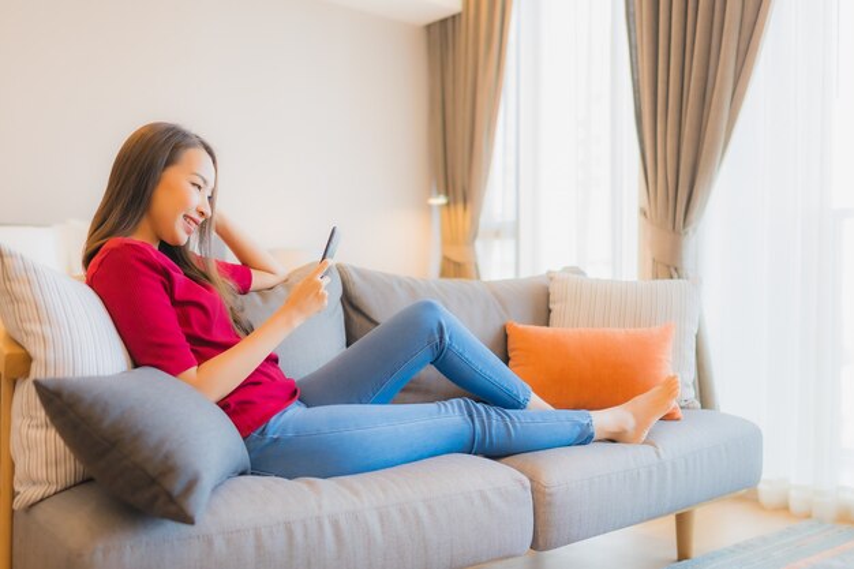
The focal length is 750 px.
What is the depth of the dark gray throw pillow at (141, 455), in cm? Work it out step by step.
Endpoints: (43, 379), (190, 524)
Real size: about 32.2 cm
Size in pixels = sqrt((190 - 43)^2 + (524 - 379)^2) = 206 px
Depth = focal length * real size / size in pixels = 750 * 32.2 / 206 = 117.2 cm
